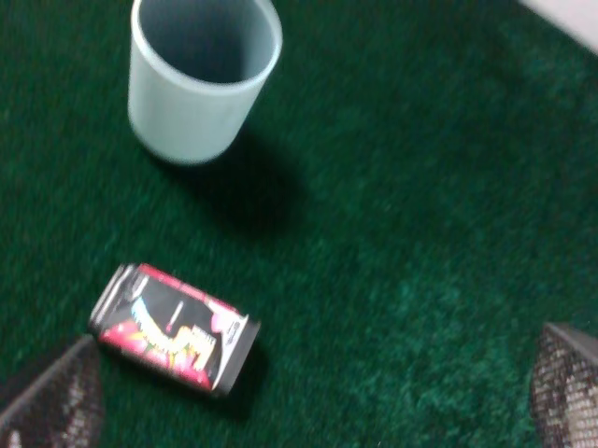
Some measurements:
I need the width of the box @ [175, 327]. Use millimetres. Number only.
44
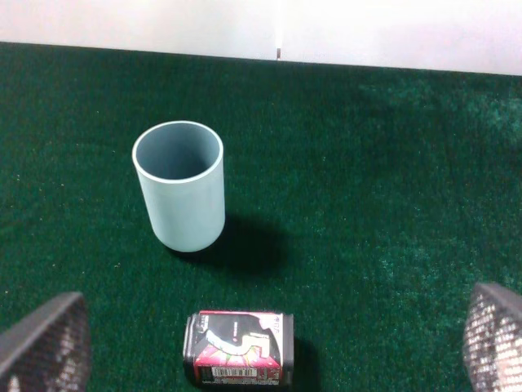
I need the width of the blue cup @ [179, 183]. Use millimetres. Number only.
66
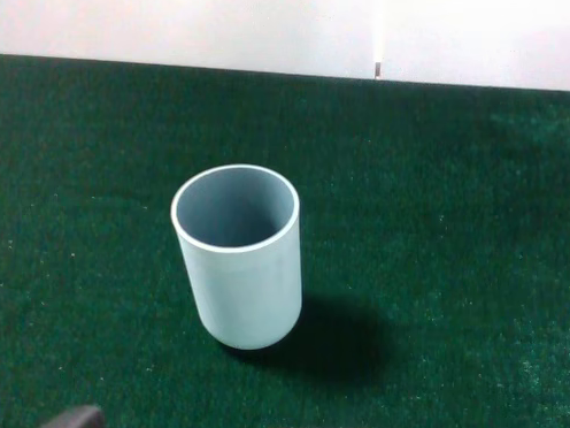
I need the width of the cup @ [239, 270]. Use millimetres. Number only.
67
